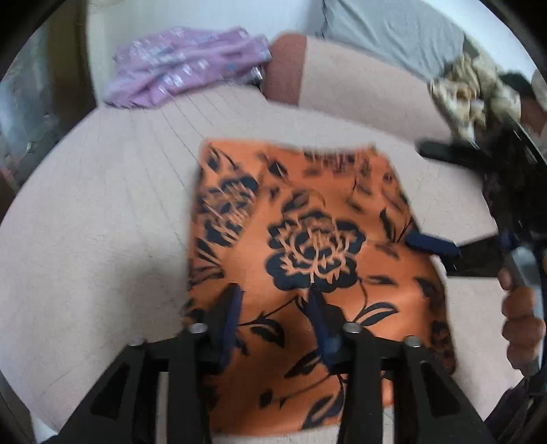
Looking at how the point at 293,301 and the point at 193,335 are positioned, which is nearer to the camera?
the point at 193,335

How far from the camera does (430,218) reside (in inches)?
10.52

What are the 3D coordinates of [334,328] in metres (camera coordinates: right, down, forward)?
(0.026, 0.040, 0.080)

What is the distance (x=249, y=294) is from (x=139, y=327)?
9.7cm

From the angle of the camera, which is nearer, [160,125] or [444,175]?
[160,125]

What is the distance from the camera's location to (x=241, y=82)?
462mm

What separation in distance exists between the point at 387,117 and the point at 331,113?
0.149 metres

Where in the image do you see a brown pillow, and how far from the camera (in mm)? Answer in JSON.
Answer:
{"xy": [285, 68], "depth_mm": 400}

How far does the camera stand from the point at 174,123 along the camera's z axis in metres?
0.313

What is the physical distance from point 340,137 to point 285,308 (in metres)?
0.366

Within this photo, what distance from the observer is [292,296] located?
127 mm

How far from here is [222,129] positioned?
31.6 cm

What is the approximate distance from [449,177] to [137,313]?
653 mm

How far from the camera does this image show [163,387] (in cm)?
10.7

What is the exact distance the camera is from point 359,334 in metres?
0.072

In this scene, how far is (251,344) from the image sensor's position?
0.112 m

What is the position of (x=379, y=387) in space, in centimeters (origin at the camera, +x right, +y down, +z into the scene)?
(3.3, 4.8, 4.5)

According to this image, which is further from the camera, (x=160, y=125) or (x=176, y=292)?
(x=160, y=125)
